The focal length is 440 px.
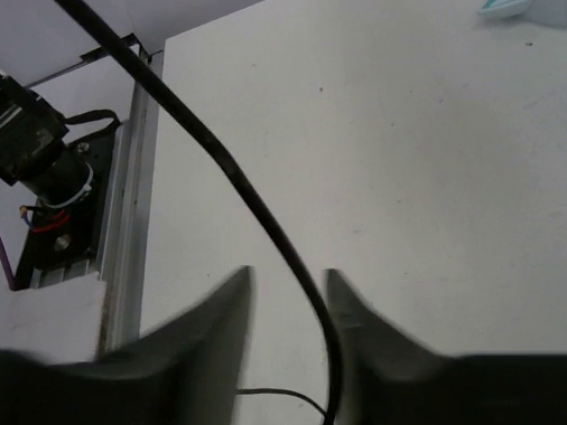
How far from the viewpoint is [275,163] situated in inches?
17.66

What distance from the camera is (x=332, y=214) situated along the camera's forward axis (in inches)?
15.19

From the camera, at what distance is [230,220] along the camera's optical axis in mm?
423

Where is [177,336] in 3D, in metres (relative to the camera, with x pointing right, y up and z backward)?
(-0.021, -0.025, -0.087)

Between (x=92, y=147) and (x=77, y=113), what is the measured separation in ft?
0.36

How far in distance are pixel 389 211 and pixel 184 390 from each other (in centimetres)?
32.1

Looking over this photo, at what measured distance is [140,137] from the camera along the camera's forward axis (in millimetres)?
575

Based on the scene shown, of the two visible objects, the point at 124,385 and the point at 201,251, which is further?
the point at 201,251

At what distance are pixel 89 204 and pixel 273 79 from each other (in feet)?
0.84

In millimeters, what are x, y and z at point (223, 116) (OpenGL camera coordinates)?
(-70, 112, -525)

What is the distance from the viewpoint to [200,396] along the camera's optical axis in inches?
2.83

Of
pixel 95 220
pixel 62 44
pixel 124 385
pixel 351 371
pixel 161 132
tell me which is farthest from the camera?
pixel 62 44

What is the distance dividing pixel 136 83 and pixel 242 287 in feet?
1.94

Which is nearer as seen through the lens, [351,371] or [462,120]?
[351,371]

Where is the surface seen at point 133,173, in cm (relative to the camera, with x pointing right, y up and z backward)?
(-17.6, 4.5, -52.8)

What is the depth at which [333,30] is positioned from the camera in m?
0.55

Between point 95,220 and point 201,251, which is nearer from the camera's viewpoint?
point 201,251

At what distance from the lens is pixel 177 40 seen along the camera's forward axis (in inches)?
26.81

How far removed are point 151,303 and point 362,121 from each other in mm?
267

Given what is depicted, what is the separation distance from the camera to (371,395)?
4.3cm

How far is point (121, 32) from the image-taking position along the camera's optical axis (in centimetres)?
71.3

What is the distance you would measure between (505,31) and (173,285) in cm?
41.8

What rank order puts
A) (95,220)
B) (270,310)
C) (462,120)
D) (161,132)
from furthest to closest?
(161,132)
(95,220)
(462,120)
(270,310)
